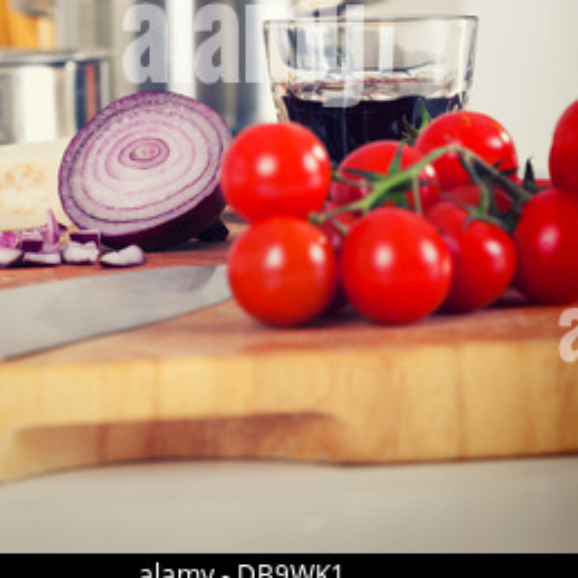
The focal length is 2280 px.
Prompt: The halved red onion at pixel column 146, row 170 or the cherry tomato at pixel column 396, row 266: which one is farther away from the camera? Use a full sentence.
Response: Between the halved red onion at pixel column 146, row 170 and the cherry tomato at pixel column 396, row 266, the object deeper in the scene is the halved red onion.

Prompt: How much jaw opening does the cherry tomato at pixel column 396, row 266 require? Use a full sentence.
Response: The cherry tomato at pixel column 396, row 266 is approximately 3.9 cm in width.

Prompt: Would a 3 cm slot accommodate the halved red onion at pixel column 146, row 170 widthwise?
Response: nope

